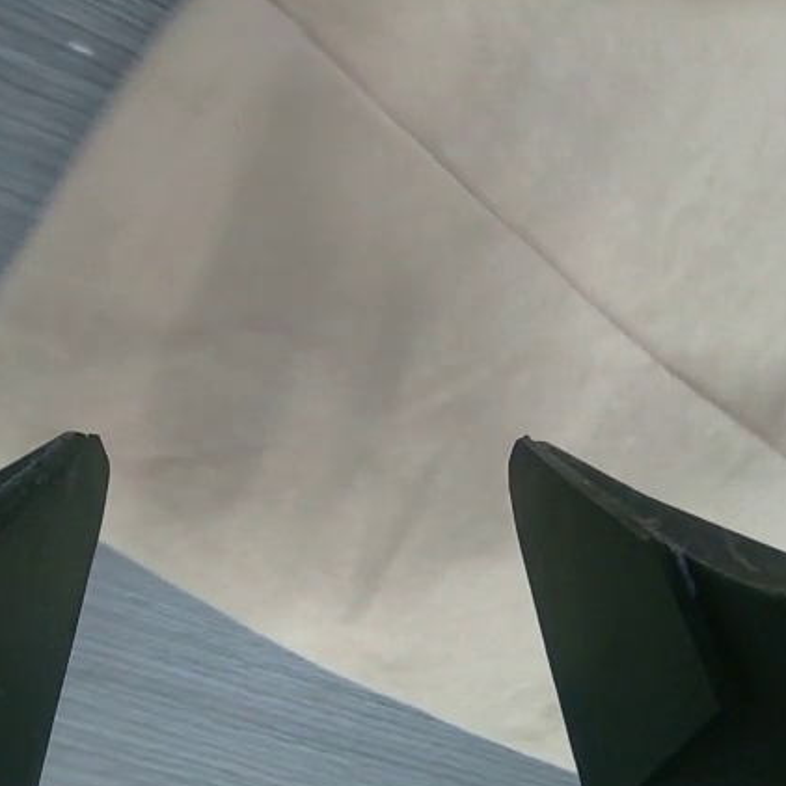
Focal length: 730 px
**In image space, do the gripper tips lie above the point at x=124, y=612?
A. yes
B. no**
A

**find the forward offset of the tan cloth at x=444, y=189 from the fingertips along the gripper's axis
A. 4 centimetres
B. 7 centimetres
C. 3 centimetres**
B

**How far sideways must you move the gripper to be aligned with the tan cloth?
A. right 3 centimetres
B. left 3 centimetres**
A

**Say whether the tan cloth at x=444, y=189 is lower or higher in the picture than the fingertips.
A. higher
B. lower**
A

